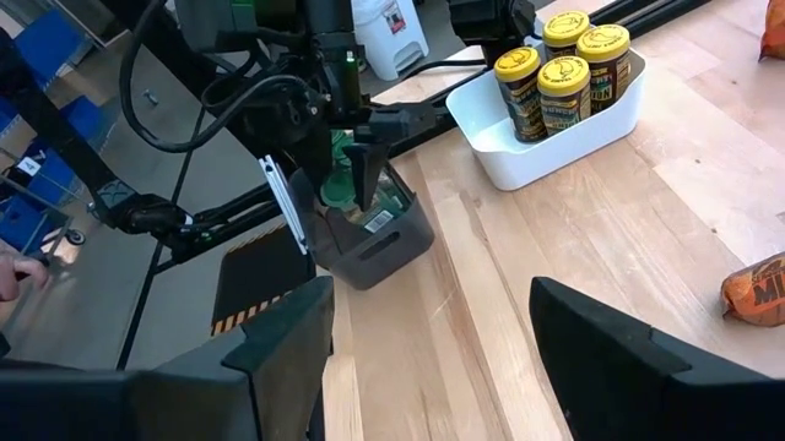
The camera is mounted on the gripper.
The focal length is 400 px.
The jar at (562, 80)'s position minus the fingertip position, in camera axes x right, y down, z forward, units of inches: what is it?
Answer:
(6.2, -6.3, 11.2)
